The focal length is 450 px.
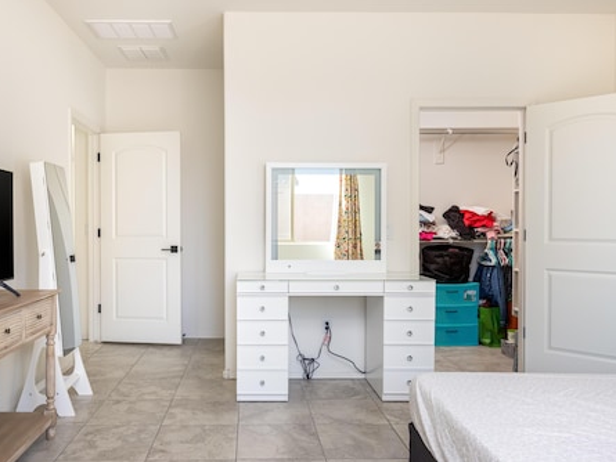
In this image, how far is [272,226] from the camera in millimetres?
3303

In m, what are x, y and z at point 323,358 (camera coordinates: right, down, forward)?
(0.11, 0.99, 3.48)

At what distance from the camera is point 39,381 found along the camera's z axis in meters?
2.84

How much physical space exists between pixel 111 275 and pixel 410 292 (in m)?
2.80

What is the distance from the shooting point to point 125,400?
9.29ft

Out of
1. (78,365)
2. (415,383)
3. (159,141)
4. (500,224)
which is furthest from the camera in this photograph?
(500,224)

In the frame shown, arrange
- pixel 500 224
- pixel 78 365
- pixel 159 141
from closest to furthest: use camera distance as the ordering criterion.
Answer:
pixel 78 365 → pixel 159 141 → pixel 500 224

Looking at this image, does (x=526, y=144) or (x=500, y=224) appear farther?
(x=500, y=224)

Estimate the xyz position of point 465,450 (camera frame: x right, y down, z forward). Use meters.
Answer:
(0.48, 0.67, 1.43)

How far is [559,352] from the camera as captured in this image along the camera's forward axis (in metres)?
3.41

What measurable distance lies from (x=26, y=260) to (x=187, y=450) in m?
1.59

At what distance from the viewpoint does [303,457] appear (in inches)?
87.3

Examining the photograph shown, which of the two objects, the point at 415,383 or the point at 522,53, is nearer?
the point at 415,383

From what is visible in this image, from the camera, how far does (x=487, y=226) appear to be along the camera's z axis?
5.05 metres

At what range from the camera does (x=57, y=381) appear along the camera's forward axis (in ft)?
8.40

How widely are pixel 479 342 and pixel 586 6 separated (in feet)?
9.73

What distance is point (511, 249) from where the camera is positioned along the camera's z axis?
4766 mm

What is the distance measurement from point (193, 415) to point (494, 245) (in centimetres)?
352

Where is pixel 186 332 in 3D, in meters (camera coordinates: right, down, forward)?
(-1.26, 1.05, 4.49)

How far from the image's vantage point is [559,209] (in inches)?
134

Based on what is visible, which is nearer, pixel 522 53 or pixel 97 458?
pixel 97 458

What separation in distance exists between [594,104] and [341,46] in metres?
1.76

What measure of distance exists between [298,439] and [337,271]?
1.26m
